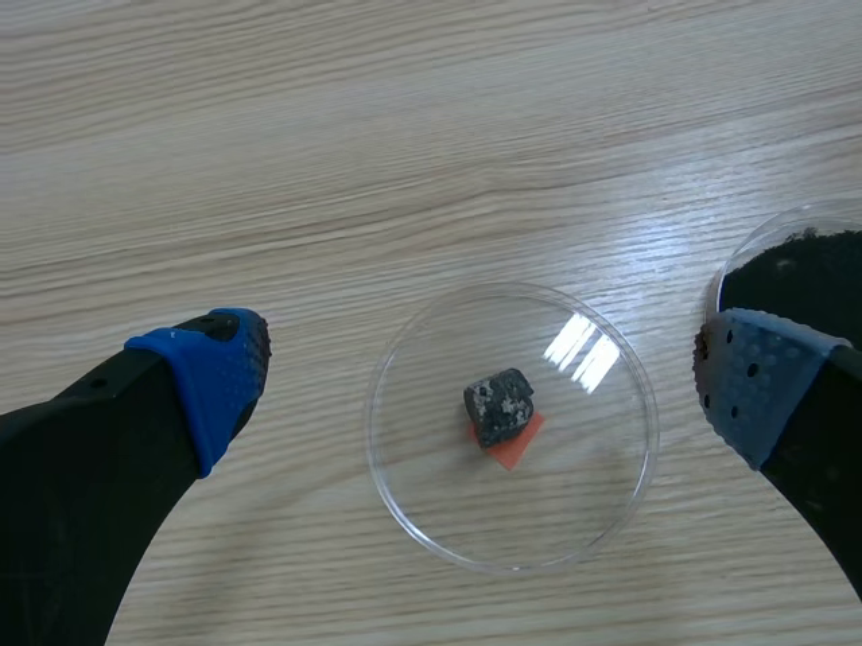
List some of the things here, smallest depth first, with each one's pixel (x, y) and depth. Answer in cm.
- black rock: [500, 405]; 16.4 cm
- clear petri dish: [587, 469]; 17.0 cm
- orange paper square: [509, 454]; 17.4 cm
- black powder: [811, 279]; 17.8 cm
- clear petri dish: [837, 216]; 18.8 cm

